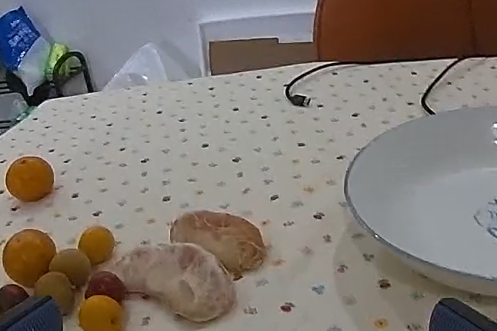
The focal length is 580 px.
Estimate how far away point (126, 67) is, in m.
1.845
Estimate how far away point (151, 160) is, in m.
0.514
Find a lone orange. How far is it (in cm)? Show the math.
Pixel: (28, 179)
Edge pixels: (29, 155), (29, 203)
Size in pixels = 203 - 155 = 48 px
Physical size ≈ 4.1 cm
Distance from the camera = focal length · physical size / size in pixels = 580 · 4.1 / 48 = 49.5 cm
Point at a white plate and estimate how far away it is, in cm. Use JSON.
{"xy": [427, 156], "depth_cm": 39.2}
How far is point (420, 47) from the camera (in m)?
0.729
